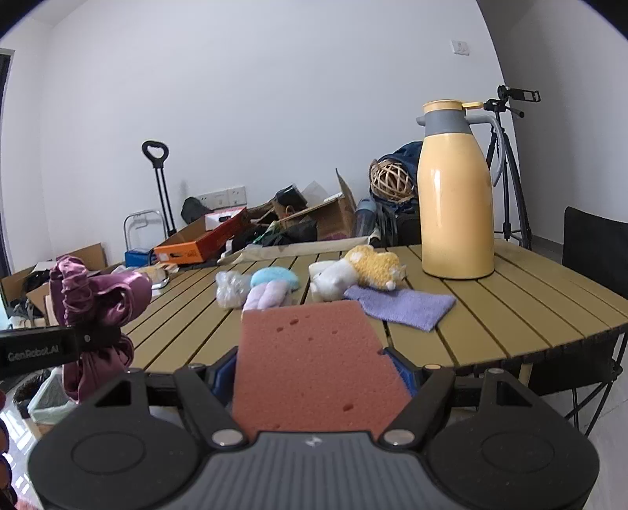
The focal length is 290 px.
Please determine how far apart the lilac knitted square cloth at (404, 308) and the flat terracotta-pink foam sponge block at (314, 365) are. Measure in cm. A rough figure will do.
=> approx. 29 cm
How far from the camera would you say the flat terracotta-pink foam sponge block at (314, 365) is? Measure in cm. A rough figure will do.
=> approx. 11 cm
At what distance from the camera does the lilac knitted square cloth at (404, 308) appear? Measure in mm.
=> approx. 373 mm
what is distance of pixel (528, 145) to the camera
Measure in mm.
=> approx. 1767 mm
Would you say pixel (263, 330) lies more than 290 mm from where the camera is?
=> no
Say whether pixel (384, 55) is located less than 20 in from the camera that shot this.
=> no
